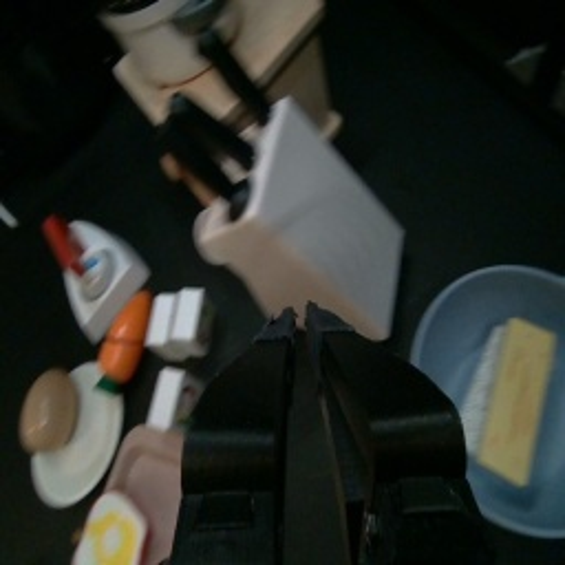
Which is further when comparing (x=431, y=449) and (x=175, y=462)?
(x=175, y=462)

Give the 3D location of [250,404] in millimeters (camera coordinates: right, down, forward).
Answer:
(-7, 21, 80)

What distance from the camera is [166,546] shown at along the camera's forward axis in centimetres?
31.6

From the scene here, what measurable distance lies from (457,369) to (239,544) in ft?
0.88

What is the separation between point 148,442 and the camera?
1.109ft

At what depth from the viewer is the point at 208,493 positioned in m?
0.07

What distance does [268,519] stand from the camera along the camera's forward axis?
68 millimetres

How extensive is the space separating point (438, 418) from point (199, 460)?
5.0 centimetres

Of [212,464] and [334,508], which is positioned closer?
[212,464]

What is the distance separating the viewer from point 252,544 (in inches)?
2.55

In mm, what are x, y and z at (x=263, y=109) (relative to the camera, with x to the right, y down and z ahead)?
(-13, -96, 253)

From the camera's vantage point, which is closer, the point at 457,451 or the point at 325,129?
the point at 457,451

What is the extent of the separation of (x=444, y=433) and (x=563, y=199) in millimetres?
331

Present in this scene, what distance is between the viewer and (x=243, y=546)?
65 millimetres

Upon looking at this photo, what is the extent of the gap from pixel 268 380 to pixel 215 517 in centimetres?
2.8

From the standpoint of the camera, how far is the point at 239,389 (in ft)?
0.28

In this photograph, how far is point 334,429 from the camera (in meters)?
0.11

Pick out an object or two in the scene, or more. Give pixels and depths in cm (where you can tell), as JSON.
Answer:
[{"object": "knife block", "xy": [307, 221]}, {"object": "carrot", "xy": [124, 332], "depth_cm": 37.7}, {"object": "butter plate", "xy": [506, 376]}]
